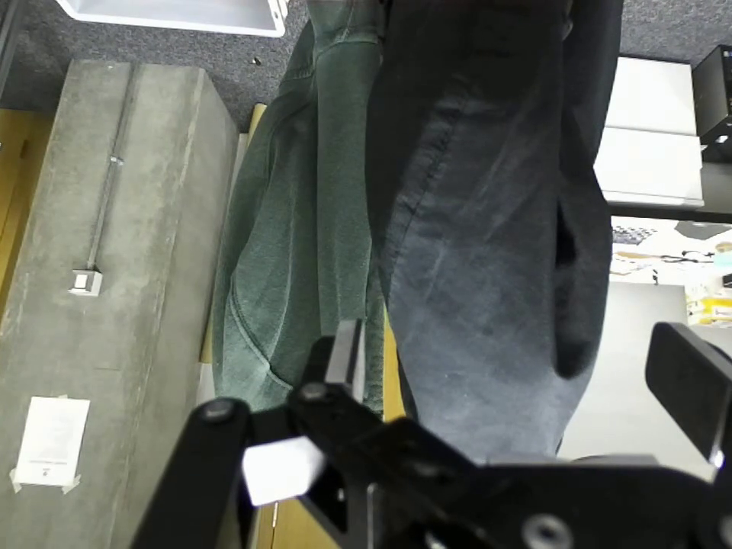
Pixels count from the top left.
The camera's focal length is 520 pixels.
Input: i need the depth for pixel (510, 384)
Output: Roughly 180 mm.
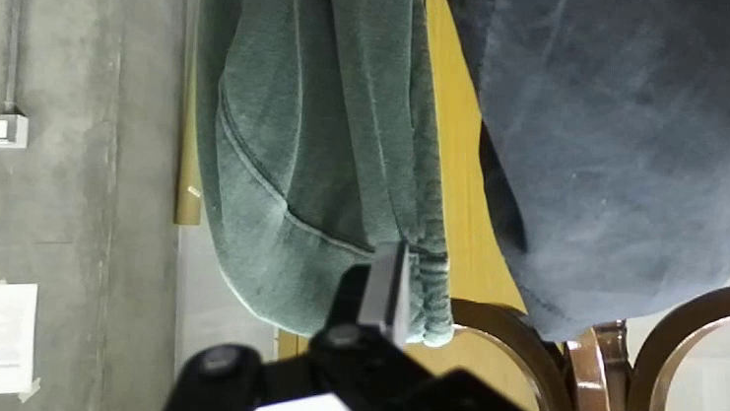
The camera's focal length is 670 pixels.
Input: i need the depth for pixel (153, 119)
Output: Roughly 2325 mm.
